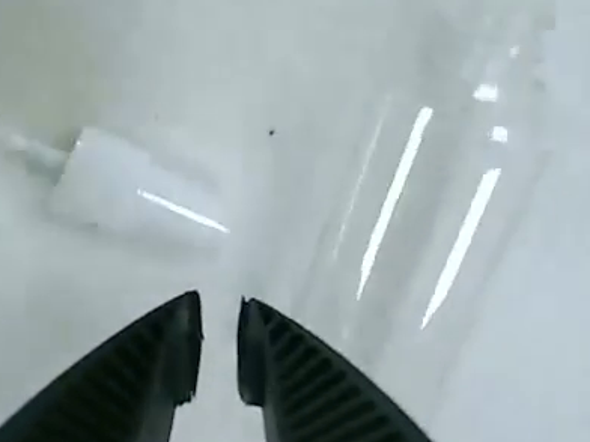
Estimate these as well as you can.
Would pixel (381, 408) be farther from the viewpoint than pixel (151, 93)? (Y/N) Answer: N
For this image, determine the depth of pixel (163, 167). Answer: Around 17.8 centimeters
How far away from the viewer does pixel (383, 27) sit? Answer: Around 17.4 centimeters
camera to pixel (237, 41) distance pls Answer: Around 17.0 centimeters
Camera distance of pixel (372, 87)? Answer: Around 17.8 centimeters
